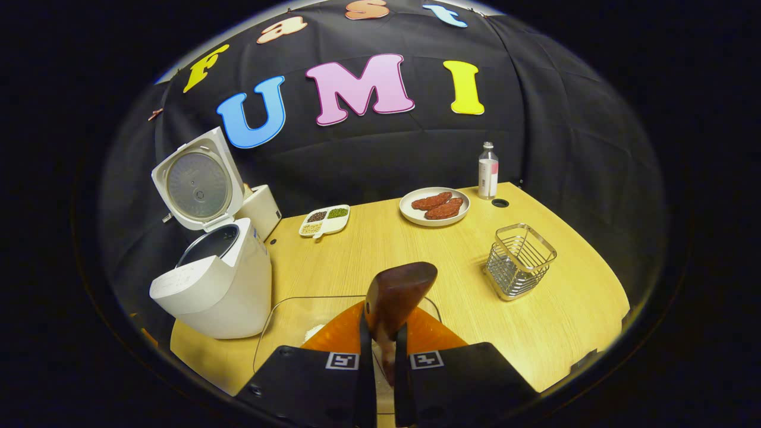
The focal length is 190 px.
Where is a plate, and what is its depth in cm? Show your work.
Location: (418, 217)
Opposite edges: (399, 207), (468, 207)
Apparent size = 468 - 399 = 69 px
Real size ≈ 20.4 cm
Depth = focal length × real size / apparent size = 190 × 20.4 / 69 = 56.2 cm
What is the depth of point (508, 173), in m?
0.76
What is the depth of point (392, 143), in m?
0.65
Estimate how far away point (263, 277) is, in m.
0.31
